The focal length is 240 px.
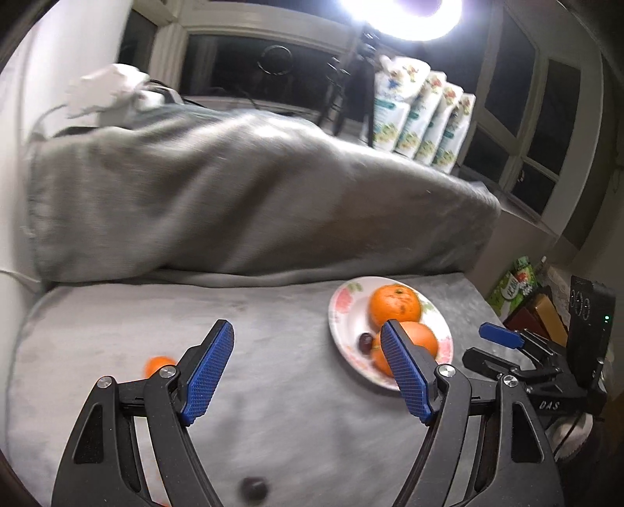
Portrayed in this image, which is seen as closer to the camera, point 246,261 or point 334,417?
point 334,417

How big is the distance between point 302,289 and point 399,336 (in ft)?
0.82

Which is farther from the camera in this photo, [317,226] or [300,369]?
[317,226]

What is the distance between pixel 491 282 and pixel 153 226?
2.989 ft

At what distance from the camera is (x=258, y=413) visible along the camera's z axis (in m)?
0.19

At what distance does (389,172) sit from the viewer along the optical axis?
0.942ft

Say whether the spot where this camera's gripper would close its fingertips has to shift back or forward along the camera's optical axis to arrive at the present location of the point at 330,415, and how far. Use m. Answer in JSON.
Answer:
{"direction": "forward", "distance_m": 0.074}

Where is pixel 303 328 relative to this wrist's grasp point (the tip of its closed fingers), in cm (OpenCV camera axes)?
(-0.5, 5.0, 15.7)

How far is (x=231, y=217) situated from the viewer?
264mm

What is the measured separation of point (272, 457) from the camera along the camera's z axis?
0.16 m

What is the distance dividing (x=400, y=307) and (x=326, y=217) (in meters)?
0.14

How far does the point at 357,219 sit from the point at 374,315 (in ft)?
0.42

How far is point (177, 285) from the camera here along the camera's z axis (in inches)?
11.30

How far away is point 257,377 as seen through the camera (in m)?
0.22

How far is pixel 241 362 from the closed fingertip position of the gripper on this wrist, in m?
0.14

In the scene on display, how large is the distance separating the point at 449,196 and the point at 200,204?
0.37 m

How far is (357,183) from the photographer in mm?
277

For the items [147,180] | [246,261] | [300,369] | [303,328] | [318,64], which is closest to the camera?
[147,180]

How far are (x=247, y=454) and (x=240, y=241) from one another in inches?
9.67

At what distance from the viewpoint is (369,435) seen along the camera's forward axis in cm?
19.0

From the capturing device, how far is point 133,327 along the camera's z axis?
219mm

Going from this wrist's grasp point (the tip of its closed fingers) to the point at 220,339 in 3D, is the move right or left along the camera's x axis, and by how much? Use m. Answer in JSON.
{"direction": "left", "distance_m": 0.039}

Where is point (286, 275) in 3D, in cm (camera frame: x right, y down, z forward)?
(-3.1, 2.3, 34.8)

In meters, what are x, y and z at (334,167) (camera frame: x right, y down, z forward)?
(0.032, -0.106, 0.259)

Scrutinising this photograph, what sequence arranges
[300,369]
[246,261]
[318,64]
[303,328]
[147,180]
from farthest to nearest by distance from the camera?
[318,64]
[246,261]
[303,328]
[300,369]
[147,180]

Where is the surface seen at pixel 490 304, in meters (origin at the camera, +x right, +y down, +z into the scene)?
(0.682, 0.169, 0.688)

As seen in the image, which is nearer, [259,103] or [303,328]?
[303,328]
